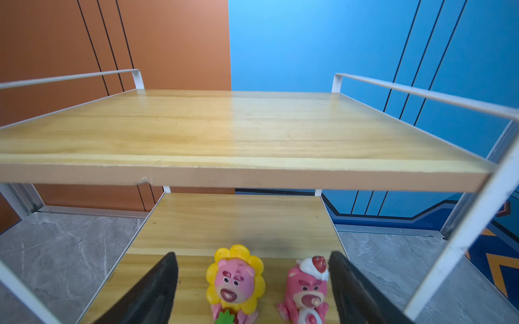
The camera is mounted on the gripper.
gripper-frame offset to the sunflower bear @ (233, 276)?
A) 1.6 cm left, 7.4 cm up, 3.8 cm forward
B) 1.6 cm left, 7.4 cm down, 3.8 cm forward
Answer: B)
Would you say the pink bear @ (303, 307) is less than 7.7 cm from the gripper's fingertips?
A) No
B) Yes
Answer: A)
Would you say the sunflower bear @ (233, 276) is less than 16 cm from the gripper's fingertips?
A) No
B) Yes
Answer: B)
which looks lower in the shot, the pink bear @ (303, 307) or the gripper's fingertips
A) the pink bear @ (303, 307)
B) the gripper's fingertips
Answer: A)
